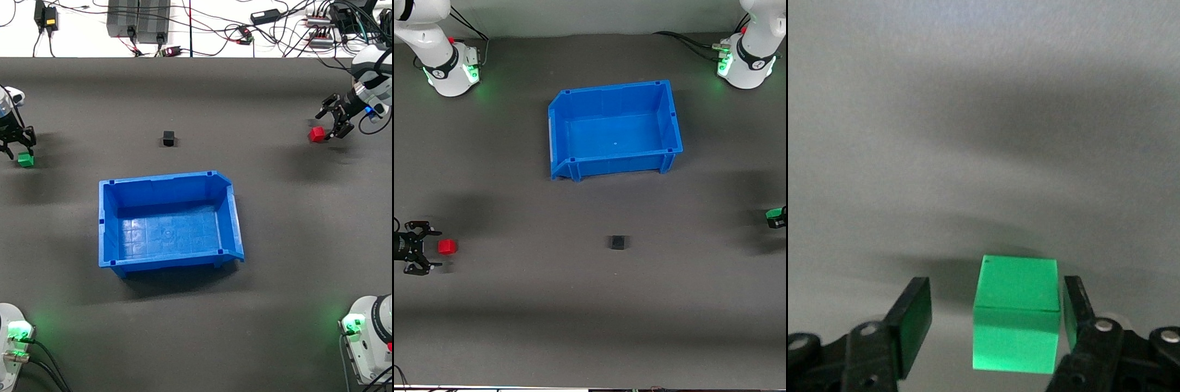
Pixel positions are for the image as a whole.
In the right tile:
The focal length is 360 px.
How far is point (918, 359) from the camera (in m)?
0.19
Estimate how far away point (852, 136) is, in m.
0.14
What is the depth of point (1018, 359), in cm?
14.0
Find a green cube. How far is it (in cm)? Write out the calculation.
Pixel: (1016, 325)
Endpoints: (972, 311), (1059, 317)
Apparent size = √((1059 − 972)² + (317 − 311)²) = 87 px
Actual size ≈ 3.3 cm
Distance = focal length × actual size ÷ apparent size = 360 × 3.3 ÷ 87 = 13.7 cm
